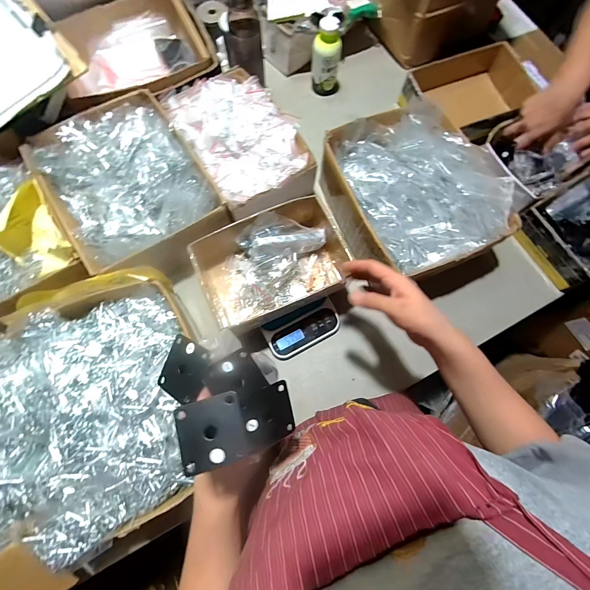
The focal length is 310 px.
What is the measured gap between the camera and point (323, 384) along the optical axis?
1.885 feet

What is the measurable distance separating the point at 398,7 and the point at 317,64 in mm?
224

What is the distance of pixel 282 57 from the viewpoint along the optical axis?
0.727 m

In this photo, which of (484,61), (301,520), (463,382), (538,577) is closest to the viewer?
(538,577)

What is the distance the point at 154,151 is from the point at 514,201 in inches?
25.71

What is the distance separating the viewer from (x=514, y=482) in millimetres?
233

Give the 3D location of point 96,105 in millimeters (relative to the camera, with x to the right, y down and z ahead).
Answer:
(-376, -358, 578)

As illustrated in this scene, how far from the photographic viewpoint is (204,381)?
279mm

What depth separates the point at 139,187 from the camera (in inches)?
22.41

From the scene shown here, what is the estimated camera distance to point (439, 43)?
769 millimetres

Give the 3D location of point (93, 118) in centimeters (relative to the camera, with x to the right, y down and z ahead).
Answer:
(-37.9, -33.2, 57.5)

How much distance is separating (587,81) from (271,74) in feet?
2.083

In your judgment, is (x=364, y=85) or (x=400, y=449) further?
(x=364, y=85)

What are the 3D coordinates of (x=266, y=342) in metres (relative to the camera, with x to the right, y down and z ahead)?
(-0.053, 0.089, 0.578)

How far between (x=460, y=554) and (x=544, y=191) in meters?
0.713

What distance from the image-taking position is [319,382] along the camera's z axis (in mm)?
575

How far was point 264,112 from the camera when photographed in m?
0.587

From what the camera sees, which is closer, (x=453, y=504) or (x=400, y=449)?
(x=453, y=504)

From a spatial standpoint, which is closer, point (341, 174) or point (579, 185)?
point (341, 174)

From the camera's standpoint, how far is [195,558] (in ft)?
1.082

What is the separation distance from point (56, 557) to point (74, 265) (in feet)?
1.293

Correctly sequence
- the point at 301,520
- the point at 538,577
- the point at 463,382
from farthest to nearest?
the point at 463,382
the point at 301,520
the point at 538,577

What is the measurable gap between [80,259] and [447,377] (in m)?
0.583
